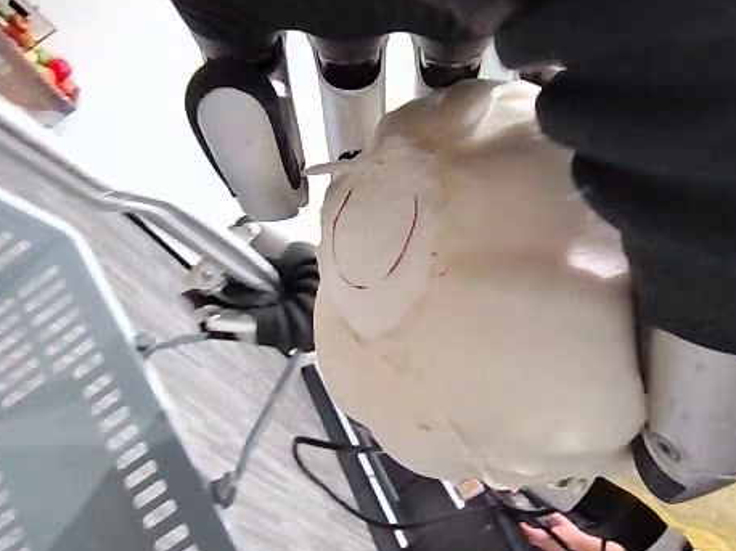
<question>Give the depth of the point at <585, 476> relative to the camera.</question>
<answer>Around 0.093m</answer>
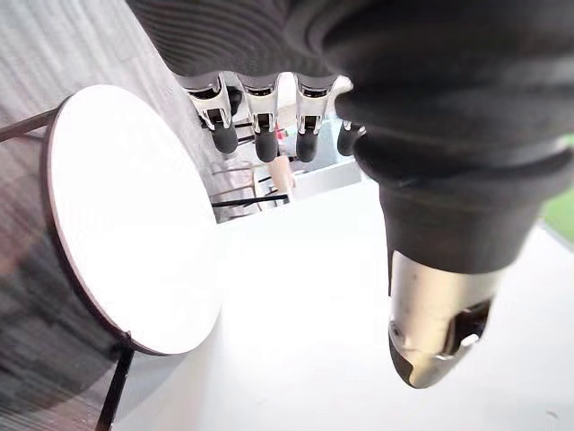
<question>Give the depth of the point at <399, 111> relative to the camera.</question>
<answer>Around 0.054m</answer>
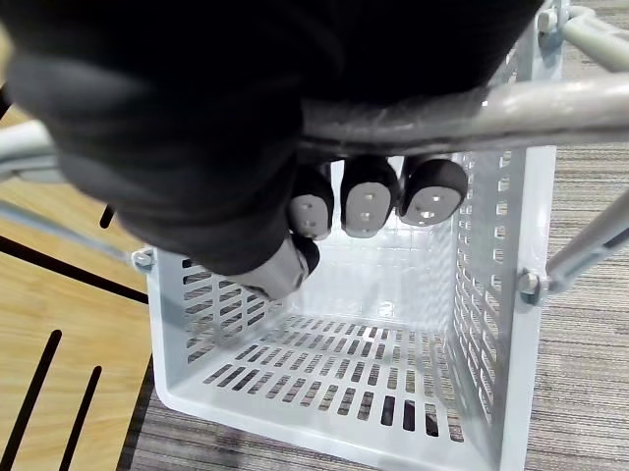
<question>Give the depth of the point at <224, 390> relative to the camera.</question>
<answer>Around 0.260m</answer>
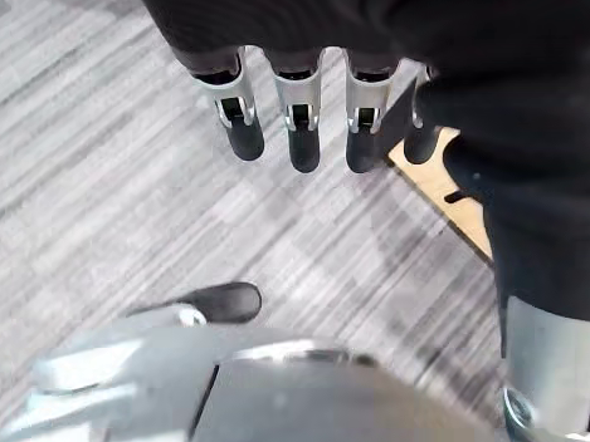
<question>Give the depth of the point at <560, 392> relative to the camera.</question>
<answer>Around 0.087m</answer>
